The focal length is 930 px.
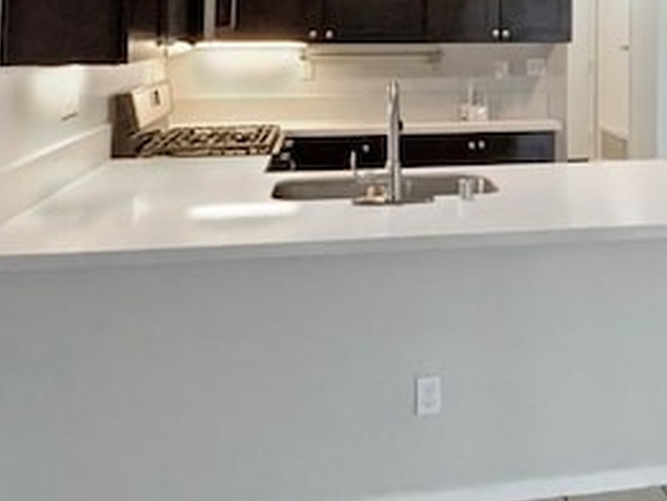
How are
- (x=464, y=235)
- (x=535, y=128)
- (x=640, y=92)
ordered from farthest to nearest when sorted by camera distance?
(x=640, y=92) > (x=535, y=128) > (x=464, y=235)

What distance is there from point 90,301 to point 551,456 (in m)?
1.39

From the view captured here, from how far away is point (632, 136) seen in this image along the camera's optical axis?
7650 mm

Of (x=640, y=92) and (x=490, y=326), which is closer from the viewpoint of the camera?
(x=490, y=326)

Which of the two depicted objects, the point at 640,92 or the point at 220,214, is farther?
the point at 640,92

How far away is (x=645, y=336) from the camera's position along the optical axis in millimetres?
2759

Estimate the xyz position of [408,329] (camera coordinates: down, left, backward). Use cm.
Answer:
(23, -22, -272)

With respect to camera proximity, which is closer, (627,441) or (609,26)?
(627,441)

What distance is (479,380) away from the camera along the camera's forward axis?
275 cm

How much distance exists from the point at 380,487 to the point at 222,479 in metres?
0.44

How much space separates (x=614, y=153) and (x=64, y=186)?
241 inches

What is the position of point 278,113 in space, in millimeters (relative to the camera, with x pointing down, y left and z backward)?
(-782, 292, -5349)

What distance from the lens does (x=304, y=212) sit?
275cm

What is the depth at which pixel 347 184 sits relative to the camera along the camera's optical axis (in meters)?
3.57

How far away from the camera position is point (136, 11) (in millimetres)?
2852

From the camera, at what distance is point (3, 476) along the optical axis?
2739mm

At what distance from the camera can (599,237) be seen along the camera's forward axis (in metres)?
2.46

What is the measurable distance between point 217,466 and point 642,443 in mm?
1263

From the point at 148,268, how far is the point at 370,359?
2.16ft

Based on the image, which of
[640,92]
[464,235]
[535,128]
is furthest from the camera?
[640,92]

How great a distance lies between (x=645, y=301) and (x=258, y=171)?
158 cm

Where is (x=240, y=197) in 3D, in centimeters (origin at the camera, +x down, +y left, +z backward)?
(-17, 28, -305)

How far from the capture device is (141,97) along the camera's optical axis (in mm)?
4416
